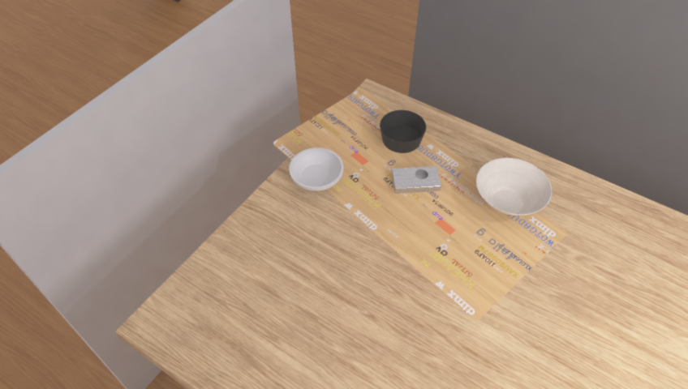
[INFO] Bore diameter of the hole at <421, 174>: 28 mm
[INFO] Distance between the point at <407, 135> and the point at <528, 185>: 289 mm
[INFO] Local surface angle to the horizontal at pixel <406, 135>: 0°
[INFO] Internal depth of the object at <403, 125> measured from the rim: 40 mm
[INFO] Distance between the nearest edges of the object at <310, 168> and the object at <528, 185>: 273 mm
